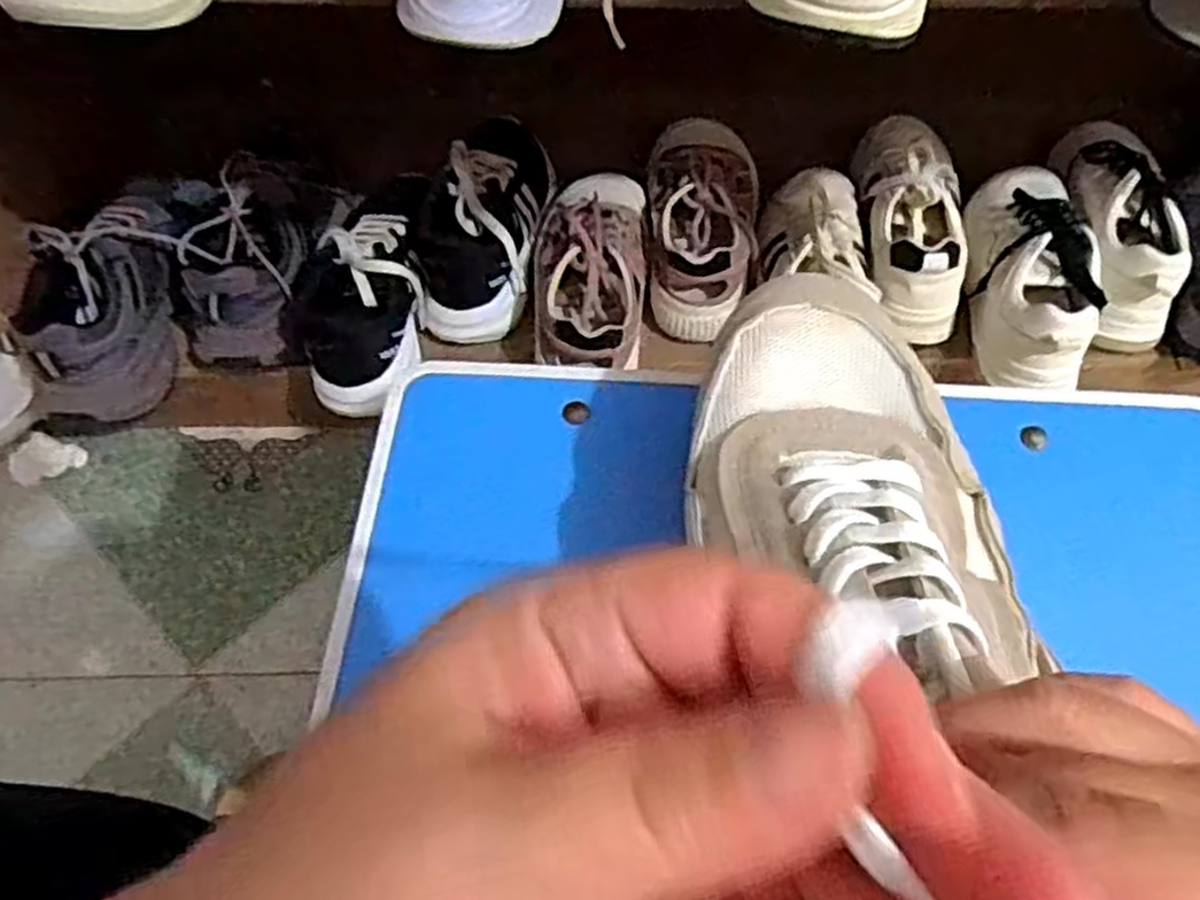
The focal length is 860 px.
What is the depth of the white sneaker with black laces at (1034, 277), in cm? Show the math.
Opposite edges: (1033, 165), (1037, 389)
Real size ≈ 19.5 cm
Size in the image = √((1037 − 1033)² + (389 − 165)²) = 224 px
Distance = focal length × real size ÷ size in the image = 860 × 19.5 ÷ 224 = 74.9 cm
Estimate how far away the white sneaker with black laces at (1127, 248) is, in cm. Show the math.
Opposite edges: (1092, 121), (1151, 351)
Real size ≈ 21.8 cm
Size in the image = √((1151 − 1092)² + (351 − 121)²) = 237 px
Distance = focal length × real size ÷ size in the image = 860 × 21.8 ÷ 237 = 79.1 cm
